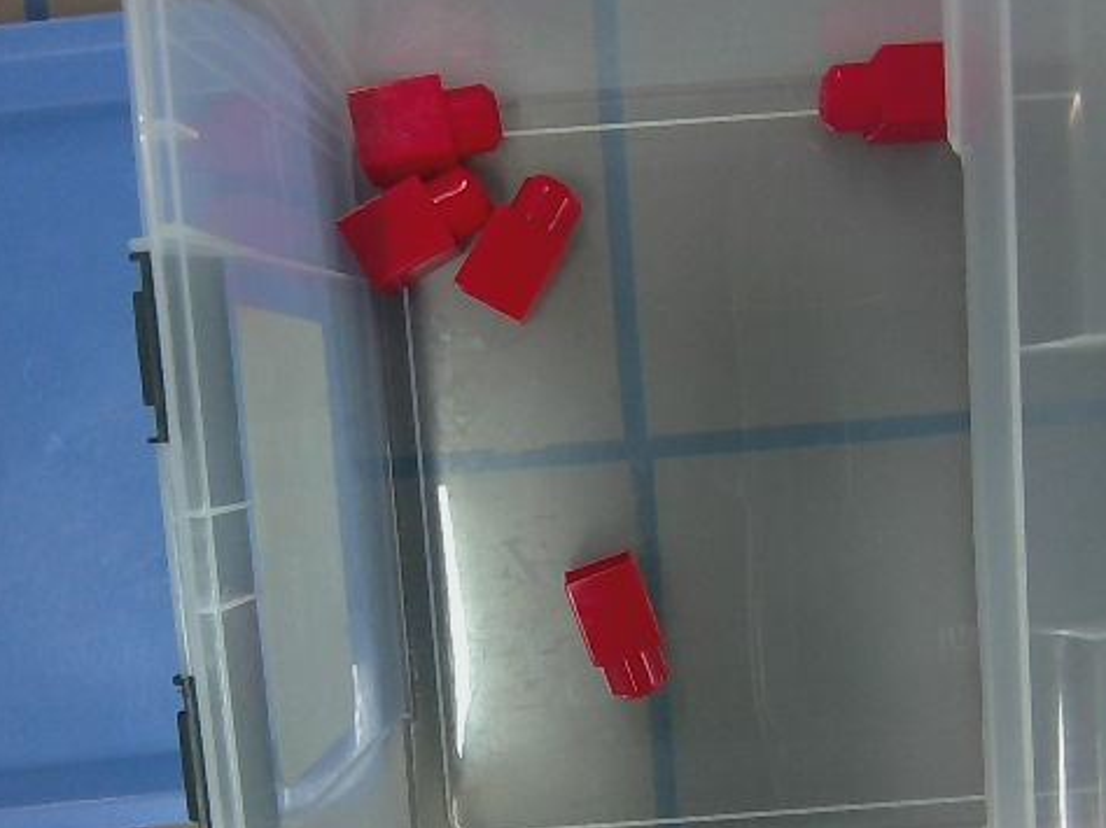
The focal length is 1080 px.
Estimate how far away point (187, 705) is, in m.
0.311
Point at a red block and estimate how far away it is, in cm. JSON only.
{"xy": [612, 607], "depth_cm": 43.9}
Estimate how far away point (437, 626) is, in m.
0.474
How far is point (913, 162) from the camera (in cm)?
45.4
